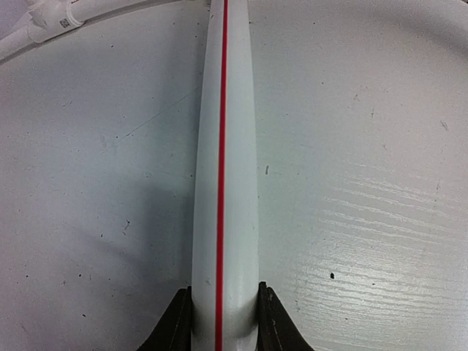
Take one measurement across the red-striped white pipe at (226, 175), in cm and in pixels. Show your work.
True span ~ 2.7 cm
Opposite edges: (196, 175), (256, 175)
Span in the image = 256 - 196 = 60 px
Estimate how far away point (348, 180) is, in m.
0.106
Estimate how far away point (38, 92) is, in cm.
16.9
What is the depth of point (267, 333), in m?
0.070
